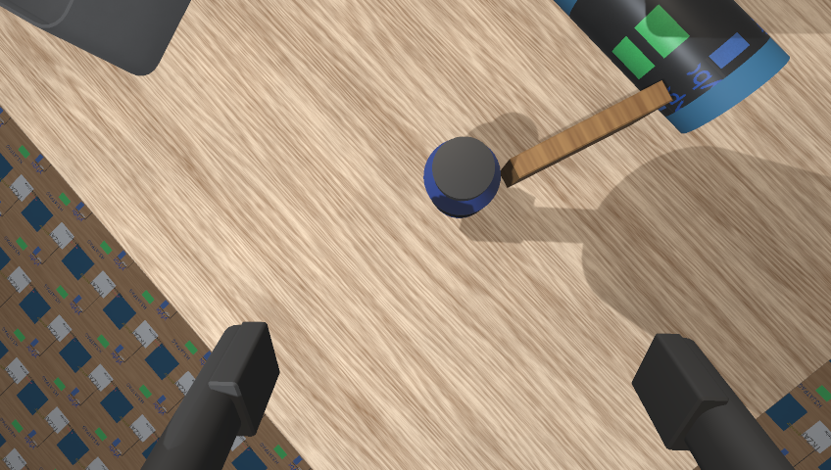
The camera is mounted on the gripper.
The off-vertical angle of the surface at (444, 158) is 90 degrees.
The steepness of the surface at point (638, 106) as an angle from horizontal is 0 degrees.
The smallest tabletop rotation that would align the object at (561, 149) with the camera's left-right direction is 27 degrees.
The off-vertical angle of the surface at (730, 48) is 82 degrees.
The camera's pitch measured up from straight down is 6 degrees.
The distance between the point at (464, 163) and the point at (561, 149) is 7 cm.
